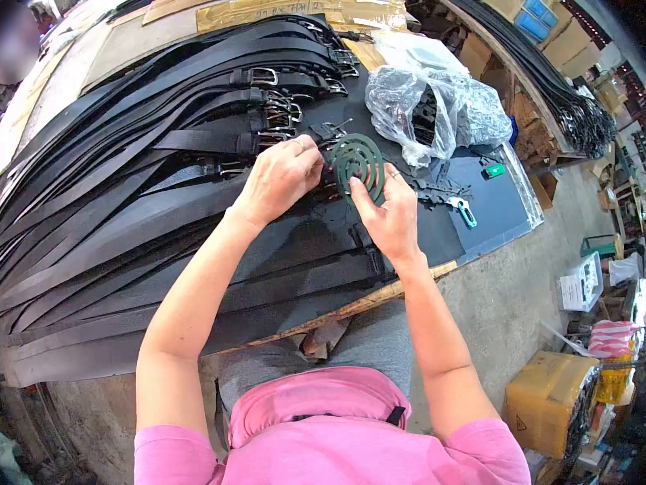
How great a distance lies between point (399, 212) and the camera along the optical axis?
0.26 m

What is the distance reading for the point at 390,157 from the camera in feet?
1.40

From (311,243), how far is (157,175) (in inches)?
11.43

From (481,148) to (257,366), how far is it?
2.215 ft

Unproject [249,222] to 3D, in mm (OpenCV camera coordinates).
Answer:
(-84, -23, 277)

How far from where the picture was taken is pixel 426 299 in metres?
0.29

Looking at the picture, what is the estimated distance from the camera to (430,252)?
40.2 cm

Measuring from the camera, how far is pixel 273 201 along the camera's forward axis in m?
0.28

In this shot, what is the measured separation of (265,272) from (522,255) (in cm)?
184.3

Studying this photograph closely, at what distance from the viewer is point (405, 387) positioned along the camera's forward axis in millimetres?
414

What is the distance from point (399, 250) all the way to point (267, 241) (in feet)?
0.64

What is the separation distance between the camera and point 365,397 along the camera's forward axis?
1.065ft

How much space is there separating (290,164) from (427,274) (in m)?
0.21

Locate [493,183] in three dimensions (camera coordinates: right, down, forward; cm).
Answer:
(38.5, -13.6, 45.3)

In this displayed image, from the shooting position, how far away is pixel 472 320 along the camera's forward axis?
1207 mm

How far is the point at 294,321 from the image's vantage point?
0.36 m

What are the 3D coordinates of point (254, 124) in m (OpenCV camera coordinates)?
(-0.106, -0.188, 0.353)
